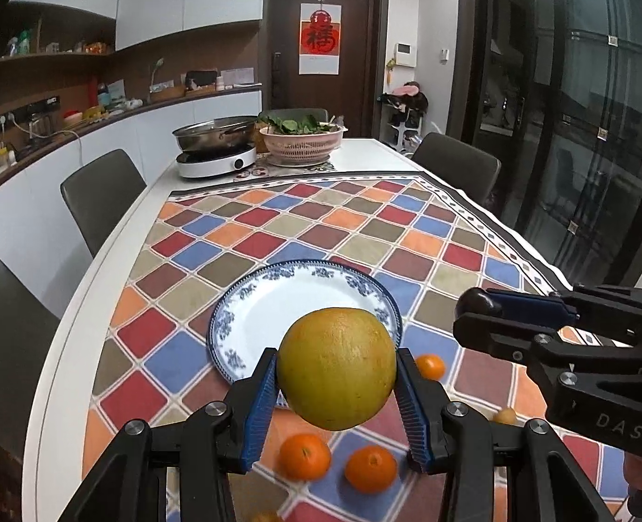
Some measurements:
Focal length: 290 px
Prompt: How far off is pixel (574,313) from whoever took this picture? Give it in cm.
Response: Roughly 10.2 cm

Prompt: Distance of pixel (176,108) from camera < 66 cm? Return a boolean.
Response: False

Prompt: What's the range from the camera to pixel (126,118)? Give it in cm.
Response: Roughly 131.3 cm

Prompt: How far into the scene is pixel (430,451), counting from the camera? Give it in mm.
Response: Roughly 59 mm

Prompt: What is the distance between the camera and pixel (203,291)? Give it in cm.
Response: Roughly 36.7 cm

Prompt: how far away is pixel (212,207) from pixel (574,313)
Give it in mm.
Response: Roughly 621 mm

